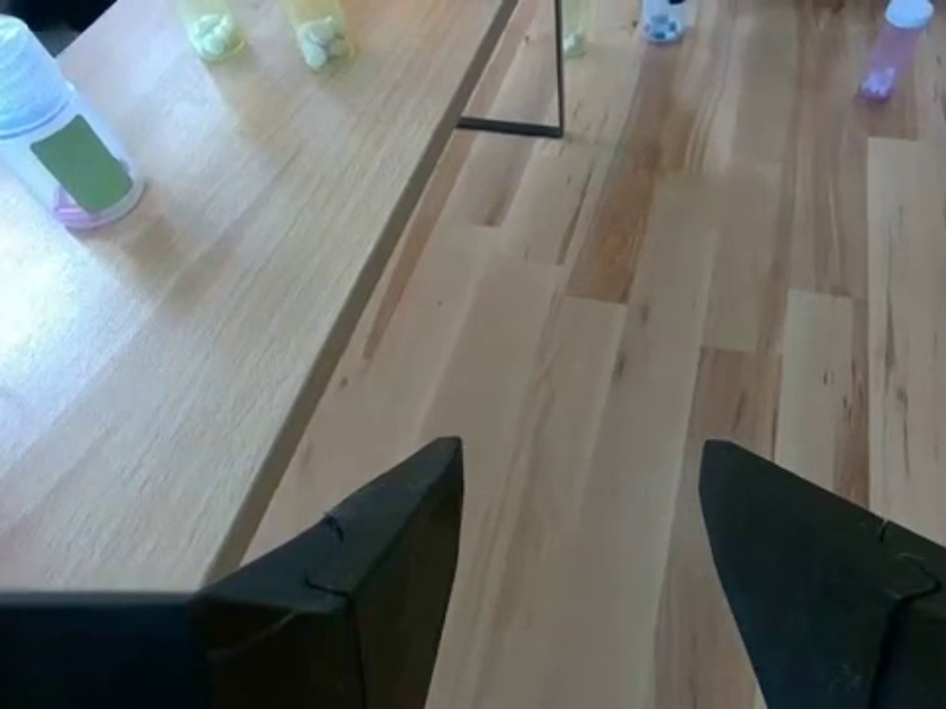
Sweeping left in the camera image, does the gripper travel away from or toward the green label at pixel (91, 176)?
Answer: toward
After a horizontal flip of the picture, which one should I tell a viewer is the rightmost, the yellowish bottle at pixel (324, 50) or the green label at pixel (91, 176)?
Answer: the green label
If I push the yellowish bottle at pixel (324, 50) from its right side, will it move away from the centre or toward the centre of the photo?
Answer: away from the centre
